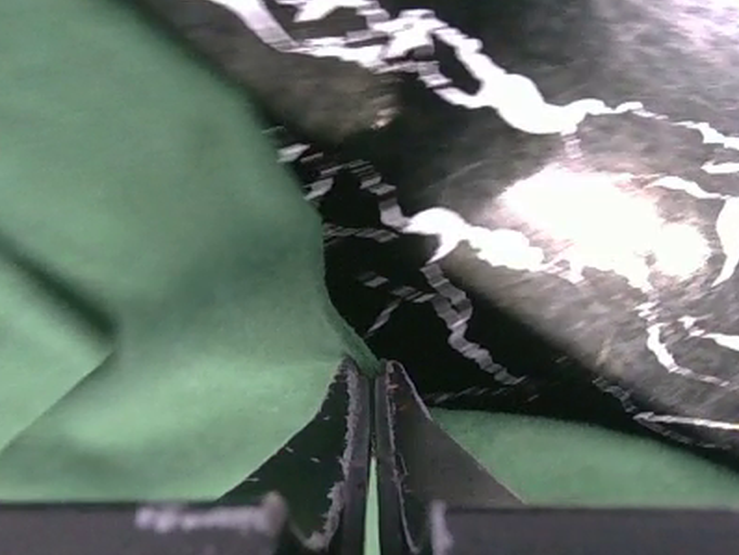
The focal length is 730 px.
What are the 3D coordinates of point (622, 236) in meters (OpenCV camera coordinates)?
(0.054, -0.009, 0.153)

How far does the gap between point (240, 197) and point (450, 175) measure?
0.05 meters

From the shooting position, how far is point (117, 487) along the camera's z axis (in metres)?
0.23

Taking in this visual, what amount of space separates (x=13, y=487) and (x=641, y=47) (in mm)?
224

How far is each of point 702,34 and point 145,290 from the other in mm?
136

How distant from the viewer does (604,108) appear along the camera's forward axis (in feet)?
0.45

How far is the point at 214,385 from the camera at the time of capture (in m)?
0.20

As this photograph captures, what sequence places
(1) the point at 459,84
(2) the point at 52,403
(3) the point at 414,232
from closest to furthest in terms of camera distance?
(1) the point at 459,84 → (3) the point at 414,232 → (2) the point at 52,403

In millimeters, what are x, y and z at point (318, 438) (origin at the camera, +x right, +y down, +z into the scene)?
(-7, 22, 101)

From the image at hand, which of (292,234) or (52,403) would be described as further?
(52,403)

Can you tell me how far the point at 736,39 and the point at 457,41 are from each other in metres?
0.05

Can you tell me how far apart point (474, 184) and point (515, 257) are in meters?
0.02

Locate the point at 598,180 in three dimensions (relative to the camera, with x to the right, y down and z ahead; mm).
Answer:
(46, -19, 146)

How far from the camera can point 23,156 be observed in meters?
0.17

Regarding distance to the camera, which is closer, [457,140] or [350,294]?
[457,140]

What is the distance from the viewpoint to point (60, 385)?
0.20m

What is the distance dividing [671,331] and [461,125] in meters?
0.07

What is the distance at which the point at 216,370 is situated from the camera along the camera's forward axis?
7.57 inches

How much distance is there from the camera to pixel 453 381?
0.617 ft

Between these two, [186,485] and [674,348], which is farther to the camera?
[186,485]

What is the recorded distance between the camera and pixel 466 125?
14.4cm

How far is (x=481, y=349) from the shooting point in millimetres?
180

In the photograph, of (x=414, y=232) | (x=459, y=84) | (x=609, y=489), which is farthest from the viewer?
(x=609, y=489)
